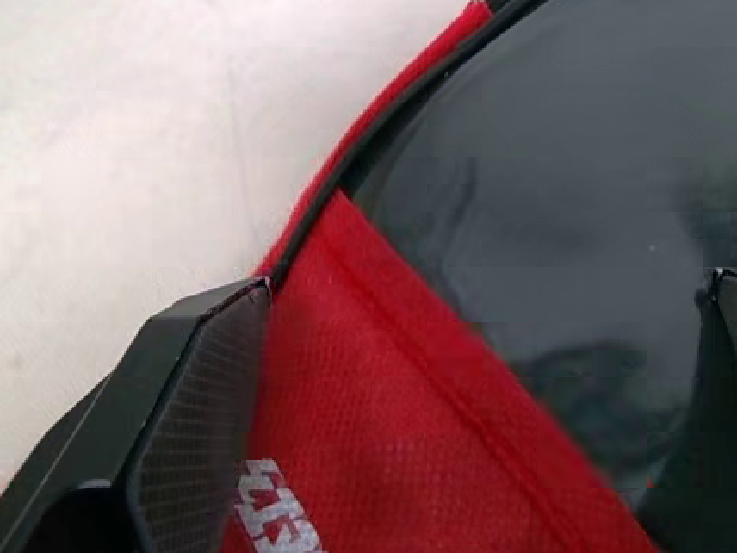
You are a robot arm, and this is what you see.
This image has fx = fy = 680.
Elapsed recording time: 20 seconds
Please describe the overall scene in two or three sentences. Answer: A red fabric item with black piping and a smooth, shiny dark section lies against a pale, off-white surface. Partial white lettering is visible on the red fabric near the bottom of the image. Dark gripper fingers appear at the left and right edges of the view.
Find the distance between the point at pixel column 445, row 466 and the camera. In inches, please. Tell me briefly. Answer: Depth: 3.6 inches.
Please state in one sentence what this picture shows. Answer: The picture shows a close view of a red mesh-textured fabric item with black edging and a glossy dark panel, with dark gripper fingers at the sides of the frame.
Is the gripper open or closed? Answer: It is open.
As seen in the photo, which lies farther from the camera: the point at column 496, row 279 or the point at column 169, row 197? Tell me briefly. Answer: Farther: the point at column 169, row 197
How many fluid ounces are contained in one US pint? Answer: 16 US fluid ounces
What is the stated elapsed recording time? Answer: 20 seconds
